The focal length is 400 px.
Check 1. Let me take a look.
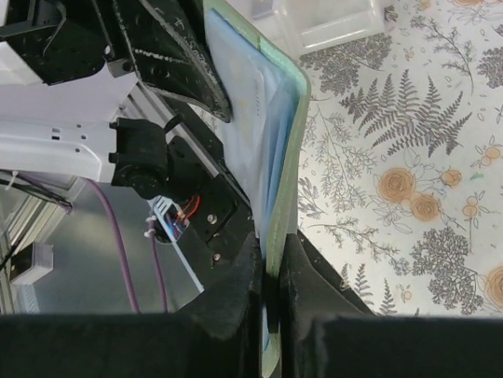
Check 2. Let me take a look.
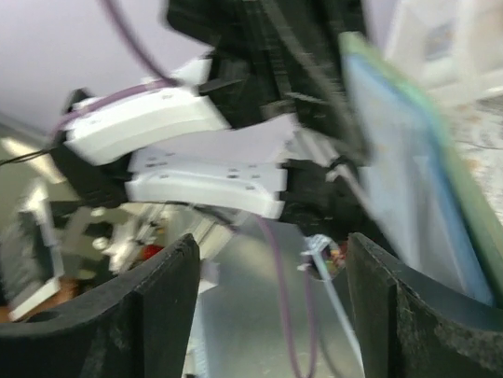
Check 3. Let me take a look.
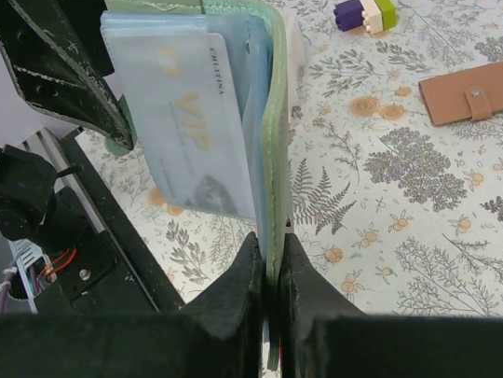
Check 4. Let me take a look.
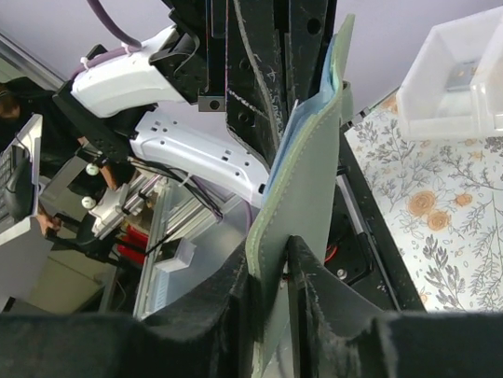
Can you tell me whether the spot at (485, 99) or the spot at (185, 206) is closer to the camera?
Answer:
the spot at (485, 99)
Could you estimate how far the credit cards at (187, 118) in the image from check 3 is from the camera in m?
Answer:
0.165 metres
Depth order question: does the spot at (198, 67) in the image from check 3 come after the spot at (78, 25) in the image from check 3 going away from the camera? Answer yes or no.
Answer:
no
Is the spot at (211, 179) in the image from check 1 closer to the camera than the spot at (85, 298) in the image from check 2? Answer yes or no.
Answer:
no
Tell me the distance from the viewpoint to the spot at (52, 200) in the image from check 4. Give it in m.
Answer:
0.888 metres
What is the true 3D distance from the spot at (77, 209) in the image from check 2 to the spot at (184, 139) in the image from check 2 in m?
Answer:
0.265 metres
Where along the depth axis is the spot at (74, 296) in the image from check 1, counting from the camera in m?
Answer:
0.739 metres
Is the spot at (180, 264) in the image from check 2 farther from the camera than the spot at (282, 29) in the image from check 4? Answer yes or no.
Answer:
no
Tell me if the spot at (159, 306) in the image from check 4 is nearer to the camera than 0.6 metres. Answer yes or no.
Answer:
no
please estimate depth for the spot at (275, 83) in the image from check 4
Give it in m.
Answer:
0.187 metres
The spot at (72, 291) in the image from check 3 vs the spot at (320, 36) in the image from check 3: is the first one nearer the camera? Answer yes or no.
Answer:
yes
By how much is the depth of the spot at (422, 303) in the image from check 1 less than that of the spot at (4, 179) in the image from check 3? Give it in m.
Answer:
0.084 metres
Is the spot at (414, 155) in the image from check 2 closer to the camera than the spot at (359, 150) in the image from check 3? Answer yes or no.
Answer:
yes
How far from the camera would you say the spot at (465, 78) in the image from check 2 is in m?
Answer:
0.469 metres
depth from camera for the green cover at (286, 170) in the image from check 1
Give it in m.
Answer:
0.120 metres
